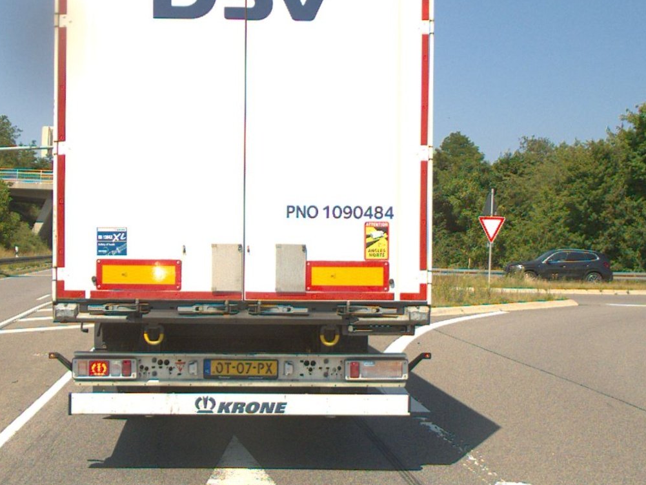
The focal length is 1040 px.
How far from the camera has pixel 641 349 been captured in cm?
1821

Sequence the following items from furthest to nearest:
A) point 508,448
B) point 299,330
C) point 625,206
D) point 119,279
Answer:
point 625,206 > point 299,330 > point 508,448 > point 119,279

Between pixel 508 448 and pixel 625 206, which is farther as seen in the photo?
pixel 625 206

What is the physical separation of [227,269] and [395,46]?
1.93 m

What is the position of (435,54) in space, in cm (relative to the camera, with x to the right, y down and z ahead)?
(76, -123, 723)

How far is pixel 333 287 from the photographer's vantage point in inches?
278

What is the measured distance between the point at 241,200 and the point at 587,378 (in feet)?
24.3

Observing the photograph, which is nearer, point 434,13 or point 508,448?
point 434,13

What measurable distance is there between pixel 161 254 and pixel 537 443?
3.46 meters

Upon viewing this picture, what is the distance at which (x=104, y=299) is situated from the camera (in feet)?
22.5

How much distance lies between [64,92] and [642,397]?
759 centimetres

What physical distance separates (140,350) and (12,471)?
1.99m

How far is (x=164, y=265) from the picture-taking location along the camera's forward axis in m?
6.87

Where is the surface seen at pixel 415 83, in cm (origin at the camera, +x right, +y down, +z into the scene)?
(66, -108, 755)

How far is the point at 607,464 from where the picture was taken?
784cm

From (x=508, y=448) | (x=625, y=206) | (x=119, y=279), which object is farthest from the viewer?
(x=625, y=206)

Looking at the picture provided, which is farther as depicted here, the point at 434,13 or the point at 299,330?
the point at 299,330

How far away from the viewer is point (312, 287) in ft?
23.0

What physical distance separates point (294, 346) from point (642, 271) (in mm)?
42233

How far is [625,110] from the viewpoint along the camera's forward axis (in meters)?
54.9

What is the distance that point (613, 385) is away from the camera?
1261 centimetres

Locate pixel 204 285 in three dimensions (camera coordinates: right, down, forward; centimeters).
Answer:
(-83, 29, 730)

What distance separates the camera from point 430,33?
748 centimetres
